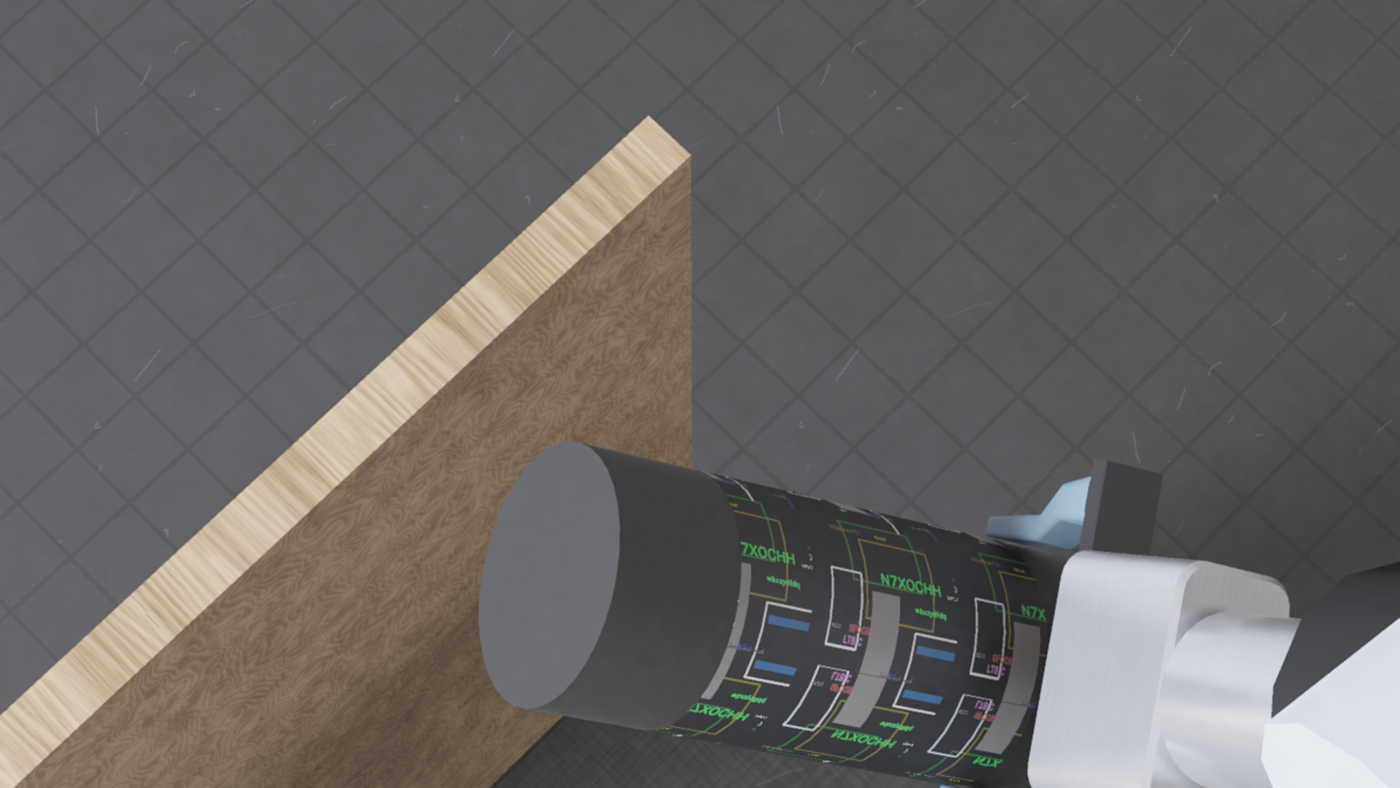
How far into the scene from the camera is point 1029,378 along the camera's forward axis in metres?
2.208

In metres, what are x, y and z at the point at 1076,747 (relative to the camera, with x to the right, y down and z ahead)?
(0.105, 0.098, 0.844)

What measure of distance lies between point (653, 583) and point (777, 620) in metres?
0.042

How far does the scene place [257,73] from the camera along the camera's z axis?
2.279m

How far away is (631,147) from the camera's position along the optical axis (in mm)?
1010

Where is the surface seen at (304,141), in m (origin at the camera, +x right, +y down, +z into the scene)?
(-0.295, -0.188, 2.262)

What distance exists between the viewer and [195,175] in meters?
2.254

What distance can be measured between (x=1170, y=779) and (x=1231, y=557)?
4.497 ft

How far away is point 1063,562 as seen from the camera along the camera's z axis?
92.9cm

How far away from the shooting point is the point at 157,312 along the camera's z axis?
2222 millimetres

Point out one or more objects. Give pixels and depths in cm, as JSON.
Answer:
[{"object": "bottle", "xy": [765, 619], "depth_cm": 84.4}]

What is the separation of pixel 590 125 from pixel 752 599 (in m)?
1.451

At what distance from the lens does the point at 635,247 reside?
1039 mm

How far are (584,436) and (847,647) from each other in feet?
1.101

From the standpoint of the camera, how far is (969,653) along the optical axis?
88.1 centimetres

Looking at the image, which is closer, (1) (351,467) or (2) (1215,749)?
(2) (1215,749)

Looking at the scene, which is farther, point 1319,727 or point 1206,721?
point 1206,721
